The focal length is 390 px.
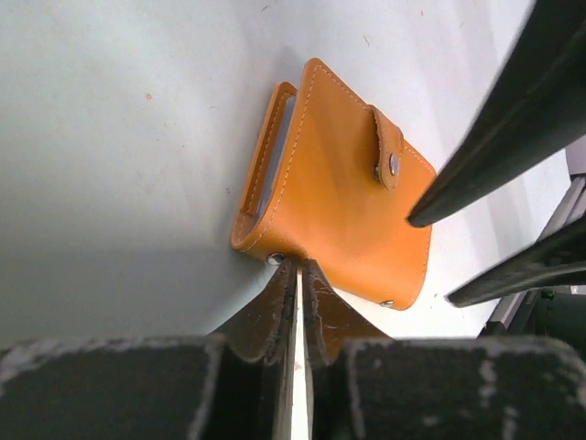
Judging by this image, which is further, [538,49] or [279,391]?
[538,49]

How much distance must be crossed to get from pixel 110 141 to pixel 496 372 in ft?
0.39

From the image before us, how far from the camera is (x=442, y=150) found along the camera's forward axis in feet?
0.86

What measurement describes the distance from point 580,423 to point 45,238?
0.12 m

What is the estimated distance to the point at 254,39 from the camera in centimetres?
15.9

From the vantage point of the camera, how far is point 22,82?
0.10 m

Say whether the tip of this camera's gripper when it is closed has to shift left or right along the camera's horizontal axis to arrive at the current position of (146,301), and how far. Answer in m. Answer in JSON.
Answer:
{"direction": "left", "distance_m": 0.047}

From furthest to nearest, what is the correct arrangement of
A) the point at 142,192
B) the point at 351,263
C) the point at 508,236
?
the point at 508,236, the point at 351,263, the point at 142,192

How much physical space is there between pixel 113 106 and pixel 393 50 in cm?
17.1

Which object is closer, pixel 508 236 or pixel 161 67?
pixel 161 67

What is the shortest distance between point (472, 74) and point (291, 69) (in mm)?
202

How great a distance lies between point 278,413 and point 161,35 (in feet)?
0.40

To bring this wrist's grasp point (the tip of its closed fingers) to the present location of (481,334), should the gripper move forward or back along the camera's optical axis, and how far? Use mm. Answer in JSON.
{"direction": "forward", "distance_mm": 137}

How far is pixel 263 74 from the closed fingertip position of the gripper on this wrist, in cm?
8.0

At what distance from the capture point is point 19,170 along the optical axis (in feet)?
0.34

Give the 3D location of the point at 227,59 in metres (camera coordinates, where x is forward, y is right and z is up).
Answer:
(0.149, -0.025, 0.061)

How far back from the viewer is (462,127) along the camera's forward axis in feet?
0.94

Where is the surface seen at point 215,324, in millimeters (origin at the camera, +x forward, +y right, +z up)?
(137, -27, -36)

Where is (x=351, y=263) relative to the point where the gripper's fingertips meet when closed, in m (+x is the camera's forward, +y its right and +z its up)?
(0.013, 0.022, 0.000)

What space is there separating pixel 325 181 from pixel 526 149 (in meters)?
0.07

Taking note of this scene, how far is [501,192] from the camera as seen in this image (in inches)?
12.94

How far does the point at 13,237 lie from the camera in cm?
10.1

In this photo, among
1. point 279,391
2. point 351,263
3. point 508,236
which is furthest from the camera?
point 508,236

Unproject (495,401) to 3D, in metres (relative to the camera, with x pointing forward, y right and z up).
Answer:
(0.030, 0.016, -0.014)

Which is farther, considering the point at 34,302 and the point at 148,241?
the point at 148,241

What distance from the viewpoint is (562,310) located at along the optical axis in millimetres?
328

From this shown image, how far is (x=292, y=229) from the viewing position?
14.0 cm
